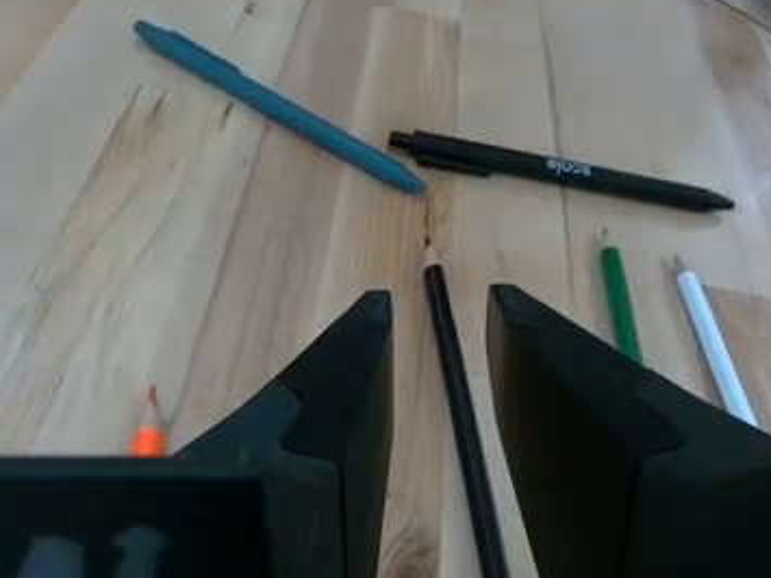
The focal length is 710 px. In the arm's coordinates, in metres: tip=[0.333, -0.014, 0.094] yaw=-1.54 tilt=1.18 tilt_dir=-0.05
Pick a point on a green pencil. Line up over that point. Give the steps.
Green pencil: at (613, 272)
Spot straight below the gripper: (337, 558)
Offset right in the image ~ 0.095 m
Offset up in the image ~ 0.100 m
Image right, in the arm's axes = (cos(yaw), sin(yaw)) = (cos(-1.54), sin(-1.54)) = (0.031, -1.000)
Image up, in the arm's axes = (-sin(yaw), cos(yaw)) = (1.000, 0.031)
Move = offset right * image right + offset up * image up = 0.095 * (0.031, -1.000) + 0.100 * (1.000, 0.031) = (0.103, -0.092) m
Goal = tip + move = (0.333, -0.014) + (0.103, -0.092) = (0.436, -0.106) m
Distance to move = sqrt(0.103**2 + (-0.092)**2) = 0.138 m
Lined up to begin with (within 0.02 m)? 0.138 >= 0.02, so no
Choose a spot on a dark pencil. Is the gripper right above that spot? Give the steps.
Dark pencil: at (439, 305)
Spot straight below the gripper: (337, 558)
Offset right in the image ~ 0.029 m
Offset up in the image ~ 0.078 m
Image right, in the arm's axes = (cos(yaw), sin(yaw)) = (cos(-1.54), sin(-1.54)) = (0.031, -1.000)
Image up, in the arm's axes = (-sin(yaw), cos(yaw)) = (1.000, 0.031)
Move = offset right * image right + offset up * image up = 0.029 * (0.031, -1.000) + 0.078 * (1.000, 0.031) = (0.079, -0.027) m
Goal = tip + move = (0.333, -0.014) + (0.079, -0.027) = (0.412, -0.041) m
Distance to move = sqrt(0.079**2 + (-0.027)**2) = 0.083 m
Lined up (within 0.02 m)? 0.083 >= 0.02, so no
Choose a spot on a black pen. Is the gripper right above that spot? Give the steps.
Black pen: at (439, 153)
Spot straight below the gripper: (337, 558)
Offset right in the image ~ 0.034 m
Offset up in the image ~ 0.150 m
Image right, in the arm's axes = (cos(yaw), sin(yaw)) = (cos(-1.54), sin(-1.54)) = (0.031, -1.000)
Image up, in the arm's axes = (-sin(yaw), cos(yaw)) = (1.000, 0.031)
Move = offset right * image right + offset up * image up = 0.034 * (0.031, -1.000) + 0.150 * (1.000, 0.031) = (0.151, -0.029) m
Goal = tip + move = (0.333, -0.014) + (0.151, -0.029) = (0.484, -0.043) m
Distance to move = sqrt(0.151**2 + (-0.029)**2) = 0.154 m
Lined up (within 0.02 m)? 0.154 >= 0.02, so no
